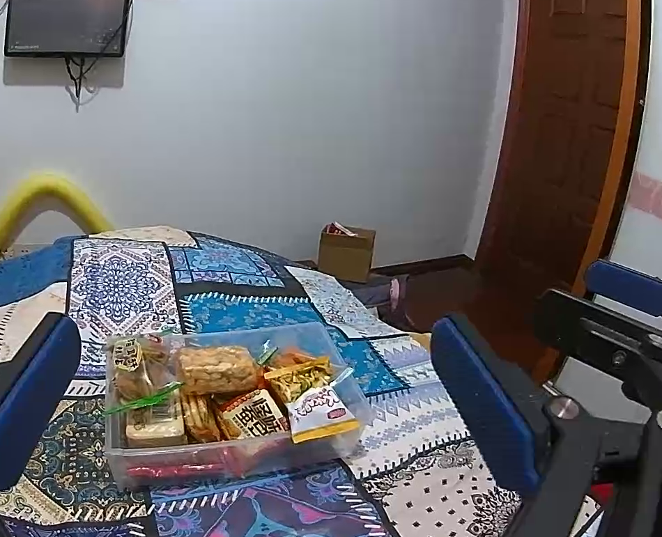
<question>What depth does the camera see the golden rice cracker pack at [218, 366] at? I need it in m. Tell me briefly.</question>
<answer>Roughly 0.39 m from the viewpoint.</answer>
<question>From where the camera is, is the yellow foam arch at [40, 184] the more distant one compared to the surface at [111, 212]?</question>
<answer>nope</answer>
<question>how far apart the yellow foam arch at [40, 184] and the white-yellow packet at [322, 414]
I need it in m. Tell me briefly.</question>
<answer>About 1.26 m, straight-line.</answer>
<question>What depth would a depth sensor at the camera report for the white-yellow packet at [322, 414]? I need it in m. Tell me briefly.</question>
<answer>The white-yellow packet at [322, 414] sits about 0.38 m away.</answer>
